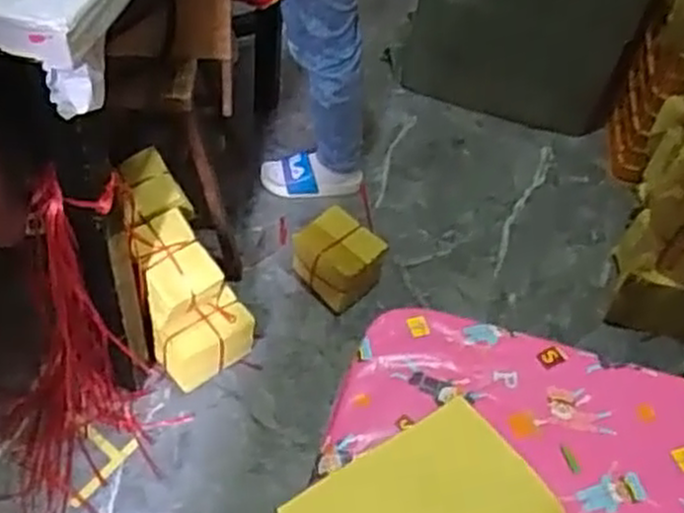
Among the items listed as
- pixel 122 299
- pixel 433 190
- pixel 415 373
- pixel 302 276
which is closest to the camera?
pixel 415 373

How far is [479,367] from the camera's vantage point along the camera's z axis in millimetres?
711

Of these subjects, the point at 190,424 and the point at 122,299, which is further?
the point at 190,424

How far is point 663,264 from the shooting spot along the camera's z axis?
58.95 inches

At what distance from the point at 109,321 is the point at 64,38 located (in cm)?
52.8

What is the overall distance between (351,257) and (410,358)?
841 mm

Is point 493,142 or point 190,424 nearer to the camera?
point 190,424

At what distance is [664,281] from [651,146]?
1.194ft

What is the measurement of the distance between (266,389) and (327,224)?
0.35 meters

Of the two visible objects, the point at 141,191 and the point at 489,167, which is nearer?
the point at 141,191

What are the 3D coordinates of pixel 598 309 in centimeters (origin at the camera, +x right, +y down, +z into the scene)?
(53.1, 10.9, 163.9)

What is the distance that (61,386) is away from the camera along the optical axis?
1.42 m

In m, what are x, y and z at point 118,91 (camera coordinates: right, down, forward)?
(-0.388, -0.287, 1.375)

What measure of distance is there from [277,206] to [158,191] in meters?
0.44

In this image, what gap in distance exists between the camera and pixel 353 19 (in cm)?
141.9

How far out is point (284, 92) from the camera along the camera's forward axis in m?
1.99

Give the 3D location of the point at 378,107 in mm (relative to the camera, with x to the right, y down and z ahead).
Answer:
(94, -383, 2029)

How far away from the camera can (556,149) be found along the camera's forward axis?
189.0 cm

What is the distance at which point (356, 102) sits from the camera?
1.58 m

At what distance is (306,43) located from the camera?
1478mm

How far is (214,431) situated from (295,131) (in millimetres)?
782

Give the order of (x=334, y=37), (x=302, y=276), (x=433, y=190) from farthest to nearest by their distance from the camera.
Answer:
(x=433, y=190) > (x=302, y=276) > (x=334, y=37)

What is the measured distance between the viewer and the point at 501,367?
0.71 metres
